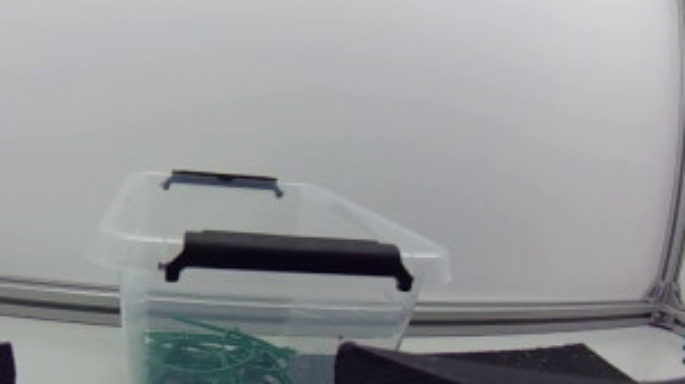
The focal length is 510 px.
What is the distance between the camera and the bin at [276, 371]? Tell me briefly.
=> 259 mm or so.
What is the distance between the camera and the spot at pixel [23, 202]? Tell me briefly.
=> 528 mm or so.
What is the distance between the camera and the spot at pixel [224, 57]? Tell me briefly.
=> 588 mm or so.
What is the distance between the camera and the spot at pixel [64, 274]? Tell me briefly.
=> 556 mm or so.
